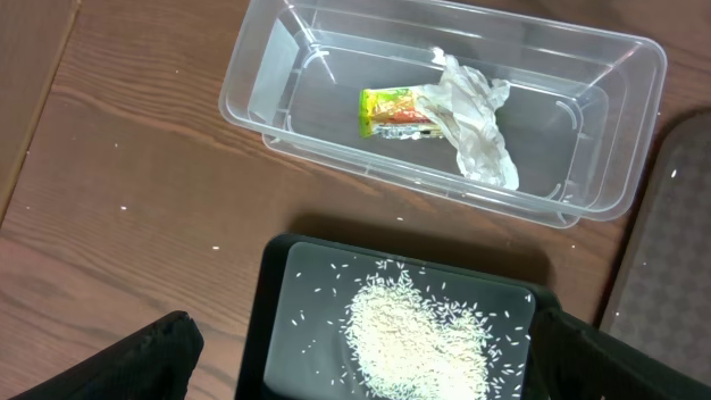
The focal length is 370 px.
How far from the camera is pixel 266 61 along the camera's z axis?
1.139 ft

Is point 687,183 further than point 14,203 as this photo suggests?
No

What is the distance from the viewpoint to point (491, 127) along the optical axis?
1.033ft

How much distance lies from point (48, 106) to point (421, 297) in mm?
522

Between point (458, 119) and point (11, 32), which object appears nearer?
point (458, 119)

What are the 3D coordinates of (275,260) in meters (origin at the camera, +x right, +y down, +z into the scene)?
(-0.083, 0.063, 0.382)

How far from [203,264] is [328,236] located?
0.148 m

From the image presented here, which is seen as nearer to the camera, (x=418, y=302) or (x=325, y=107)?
(x=418, y=302)

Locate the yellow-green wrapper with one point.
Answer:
[394,114]

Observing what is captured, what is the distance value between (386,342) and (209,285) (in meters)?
0.204

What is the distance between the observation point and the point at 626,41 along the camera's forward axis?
256 mm

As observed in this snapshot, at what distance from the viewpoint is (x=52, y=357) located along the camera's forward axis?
0.443m

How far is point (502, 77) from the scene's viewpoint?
360 millimetres

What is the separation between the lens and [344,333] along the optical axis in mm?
372

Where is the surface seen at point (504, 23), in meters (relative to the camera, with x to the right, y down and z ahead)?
(0.116, -0.137, 0.282)

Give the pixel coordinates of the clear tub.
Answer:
(278, 63)

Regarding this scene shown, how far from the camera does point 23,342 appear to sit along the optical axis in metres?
0.452

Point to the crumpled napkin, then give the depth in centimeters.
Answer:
(477, 124), 31.7 centimeters

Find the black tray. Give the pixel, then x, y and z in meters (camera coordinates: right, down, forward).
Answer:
(278, 324), at (-0.080, 0.130, 0.387)

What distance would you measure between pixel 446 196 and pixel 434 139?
0.059 meters

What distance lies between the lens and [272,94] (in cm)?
37.6
